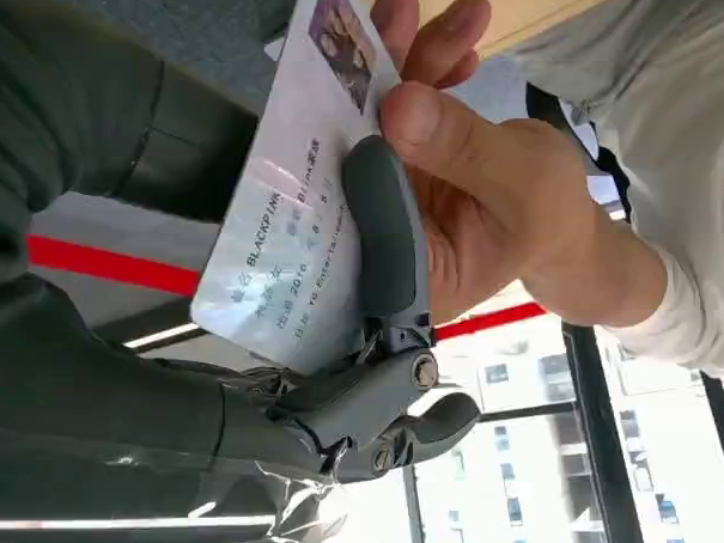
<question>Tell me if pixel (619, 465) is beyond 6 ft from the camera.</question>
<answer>Yep</answer>
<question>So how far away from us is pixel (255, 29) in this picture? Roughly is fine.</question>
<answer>Roughly 5 ft.</answer>
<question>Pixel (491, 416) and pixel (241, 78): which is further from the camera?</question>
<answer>Probably pixel (491, 416).</answer>
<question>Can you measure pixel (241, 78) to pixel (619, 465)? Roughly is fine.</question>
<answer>Roughly 9 ft.</answer>
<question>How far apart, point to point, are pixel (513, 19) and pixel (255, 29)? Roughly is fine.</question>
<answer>~4 ft</answer>
